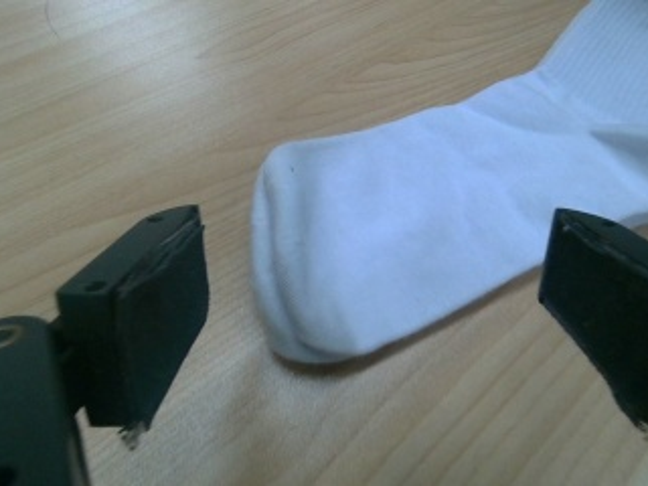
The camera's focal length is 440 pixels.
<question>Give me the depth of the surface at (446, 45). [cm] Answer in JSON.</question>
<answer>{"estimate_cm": 22}</answer>
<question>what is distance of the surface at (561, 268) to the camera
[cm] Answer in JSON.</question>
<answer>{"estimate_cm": 9}</answer>
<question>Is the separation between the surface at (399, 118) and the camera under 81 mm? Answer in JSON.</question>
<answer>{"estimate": false}</answer>
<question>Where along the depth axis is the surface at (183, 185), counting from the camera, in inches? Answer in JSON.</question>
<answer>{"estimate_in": 7}</answer>
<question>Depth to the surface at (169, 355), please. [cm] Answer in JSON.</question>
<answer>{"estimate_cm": 9}</answer>
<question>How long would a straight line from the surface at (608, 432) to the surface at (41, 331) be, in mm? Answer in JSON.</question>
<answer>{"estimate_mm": 156}</answer>
